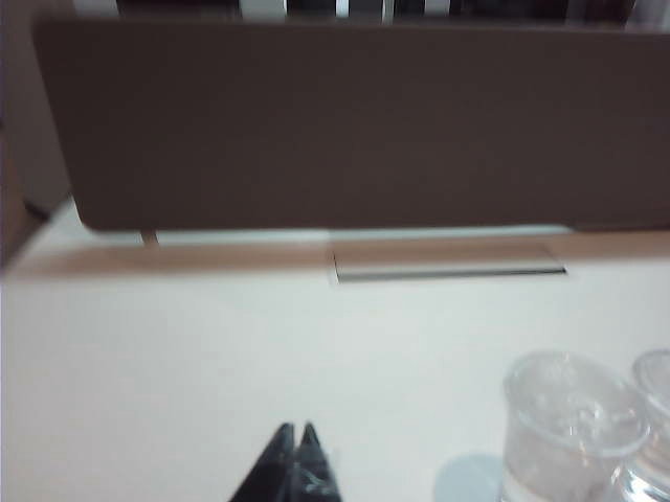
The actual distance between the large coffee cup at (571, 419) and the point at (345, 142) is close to 54.8cm.
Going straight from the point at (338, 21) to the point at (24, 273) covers 61.4cm.
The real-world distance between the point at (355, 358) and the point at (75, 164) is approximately 52.9cm.
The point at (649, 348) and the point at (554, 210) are 32.2cm apart.
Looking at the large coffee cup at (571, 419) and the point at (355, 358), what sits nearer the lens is the large coffee cup at (571, 419).
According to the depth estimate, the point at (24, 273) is 74.6cm from the camera.
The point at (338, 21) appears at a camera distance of 67.7cm.
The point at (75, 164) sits 74.1cm from the camera.
